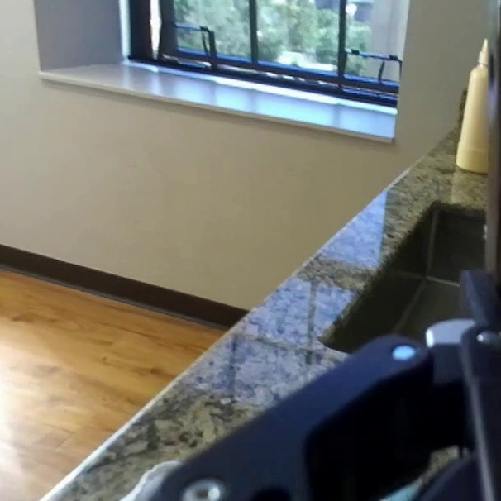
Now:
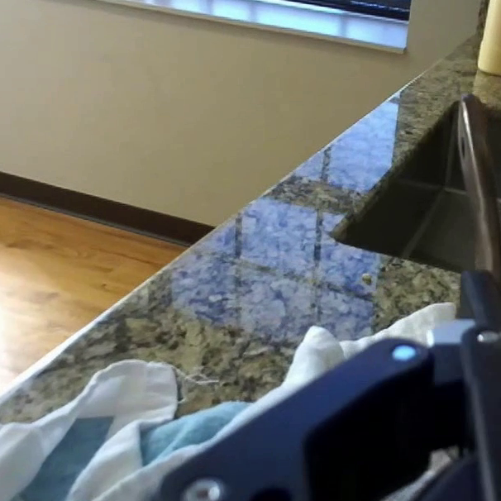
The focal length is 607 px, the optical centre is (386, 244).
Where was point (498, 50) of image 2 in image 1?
[473, 150]
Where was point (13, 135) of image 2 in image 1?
[22, 213]
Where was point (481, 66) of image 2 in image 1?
[459, 163]
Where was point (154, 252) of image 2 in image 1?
[153, 325]
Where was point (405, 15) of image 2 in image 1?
[394, 103]
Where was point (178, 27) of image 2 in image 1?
[182, 116]
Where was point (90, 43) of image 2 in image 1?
[101, 130]
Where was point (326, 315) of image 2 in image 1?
hidden
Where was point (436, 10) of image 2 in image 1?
[422, 100]
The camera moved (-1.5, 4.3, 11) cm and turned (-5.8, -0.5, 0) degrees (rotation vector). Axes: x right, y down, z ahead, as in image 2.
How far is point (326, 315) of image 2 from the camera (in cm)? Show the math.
In image 1: hidden, so can't triangulate
Depth ≈ 40.8 cm
